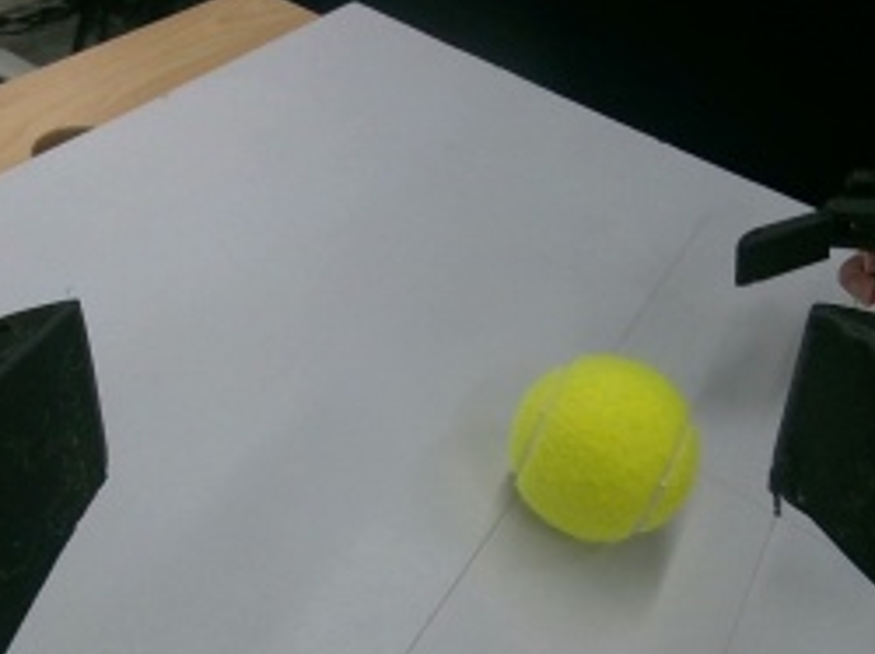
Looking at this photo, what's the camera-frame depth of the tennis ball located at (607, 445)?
24.8 cm.
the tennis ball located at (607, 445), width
6.4 cm.
